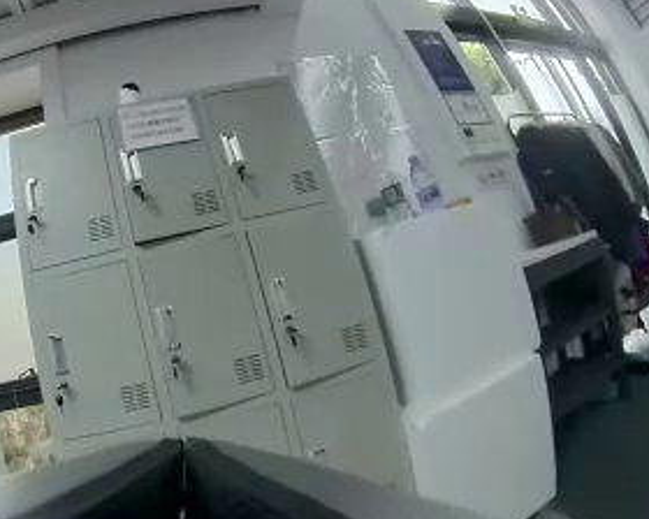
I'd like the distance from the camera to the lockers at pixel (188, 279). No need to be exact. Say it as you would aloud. eighty-three centimetres
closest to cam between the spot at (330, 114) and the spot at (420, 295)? the spot at (420, 295)
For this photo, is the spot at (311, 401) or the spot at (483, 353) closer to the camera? the spot at (311, 401)
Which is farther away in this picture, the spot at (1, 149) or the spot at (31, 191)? the spot at (1, 149)
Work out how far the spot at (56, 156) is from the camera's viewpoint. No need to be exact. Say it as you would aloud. seventy-seven centimetres
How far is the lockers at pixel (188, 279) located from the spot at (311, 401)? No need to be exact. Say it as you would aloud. forty-four centimetres
